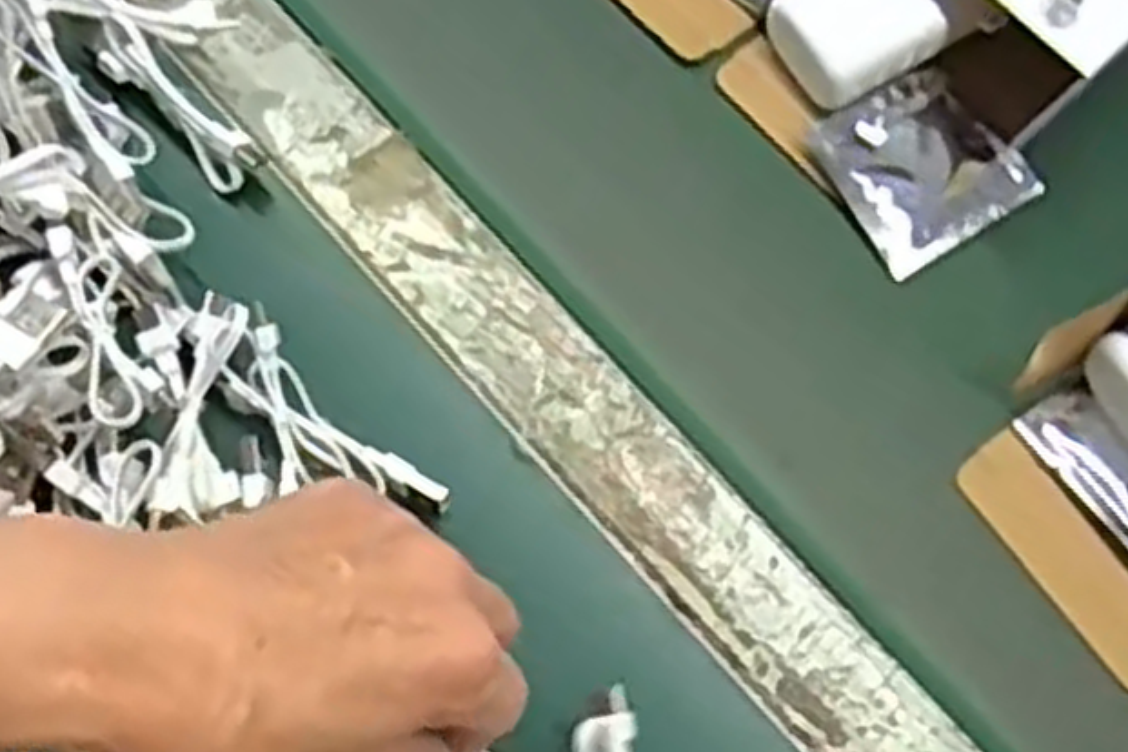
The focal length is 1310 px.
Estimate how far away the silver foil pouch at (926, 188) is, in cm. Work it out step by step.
Edges: (875, 92), (972, 240)
Real span ≈ 6.3 cm
Span in the image = √((972 - 875)² + (240 - 92)²) = 177 px
Distance = focal length · real span / span in the image = 1310 · 6.3 / 177 = 46.6 cm
